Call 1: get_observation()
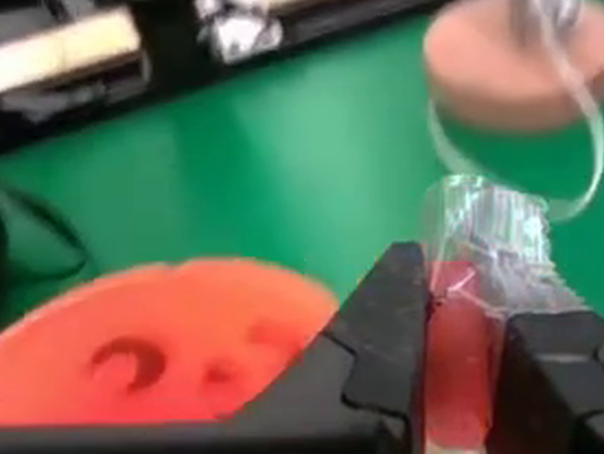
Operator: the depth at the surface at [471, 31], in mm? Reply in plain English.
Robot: Looking through the camera, the surface at [471, 31] is about 508 millimeters away.
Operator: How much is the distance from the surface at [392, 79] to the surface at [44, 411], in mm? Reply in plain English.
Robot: A string stretched from the surface at [392, 79] to the surface at [44, 411] would measure 357 millimeters.
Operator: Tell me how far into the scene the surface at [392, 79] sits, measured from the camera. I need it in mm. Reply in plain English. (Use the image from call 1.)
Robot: The distance between the lens and the surface at [392, 79] is 545 millimeters.
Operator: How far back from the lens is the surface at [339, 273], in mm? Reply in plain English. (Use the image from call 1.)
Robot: Looking through the camera, the surface at [339, 273] is about 429 millimeters away.
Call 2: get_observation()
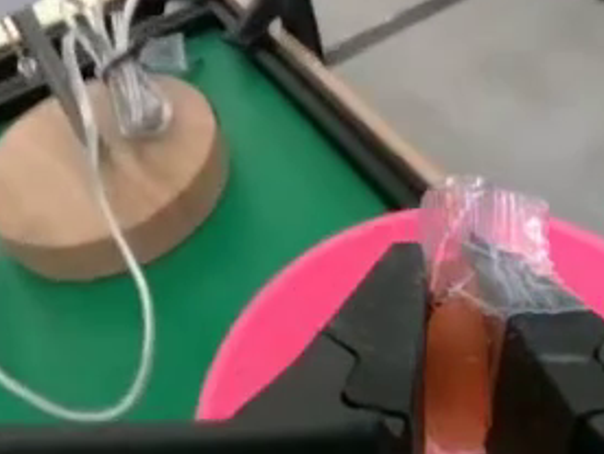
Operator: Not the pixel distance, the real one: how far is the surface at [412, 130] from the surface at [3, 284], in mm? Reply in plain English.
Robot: Straight-line distance, the surface at [412, 130] to the surface at [3, 284]: 1280 millimeters.
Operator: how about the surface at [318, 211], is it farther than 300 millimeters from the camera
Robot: yes
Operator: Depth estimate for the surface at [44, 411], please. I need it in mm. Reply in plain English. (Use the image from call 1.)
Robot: The distance from the camera to the surface at [44, 411] is 291 millimeters.
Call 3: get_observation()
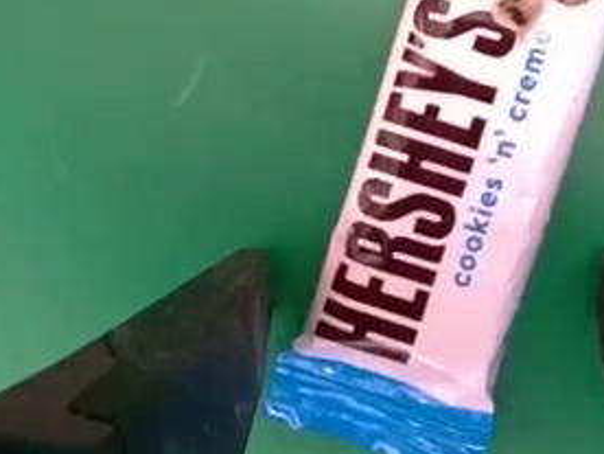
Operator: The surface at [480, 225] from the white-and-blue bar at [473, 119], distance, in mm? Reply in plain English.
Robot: The distance of the surface at [480, 225] from the white-and-blue bar at [473, 119] is about 15 millimeters.
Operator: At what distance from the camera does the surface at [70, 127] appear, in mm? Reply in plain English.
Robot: The camera's distance to the surface at [70, 127] comes out to 109 millimeters.
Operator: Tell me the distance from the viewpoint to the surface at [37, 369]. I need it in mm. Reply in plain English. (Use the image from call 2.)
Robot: The surface at [37, 369] sits 372 millimeters from the camera.
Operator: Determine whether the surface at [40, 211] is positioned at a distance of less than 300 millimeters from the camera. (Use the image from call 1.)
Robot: no
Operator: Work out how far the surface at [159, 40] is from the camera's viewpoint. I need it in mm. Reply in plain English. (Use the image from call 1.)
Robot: The surface at [159, 40] lies at roughly 573 millimeters from the camera.
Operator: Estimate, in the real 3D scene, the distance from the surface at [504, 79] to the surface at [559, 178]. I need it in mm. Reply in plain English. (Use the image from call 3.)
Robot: As the crow flies, the surface at [504, 79] to the surface at [559, 178] is 16 millimeters.
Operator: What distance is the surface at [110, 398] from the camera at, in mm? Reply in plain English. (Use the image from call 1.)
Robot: Relative to the camera, the surface at [110, 398] sits at a depth of 307 millimeters.
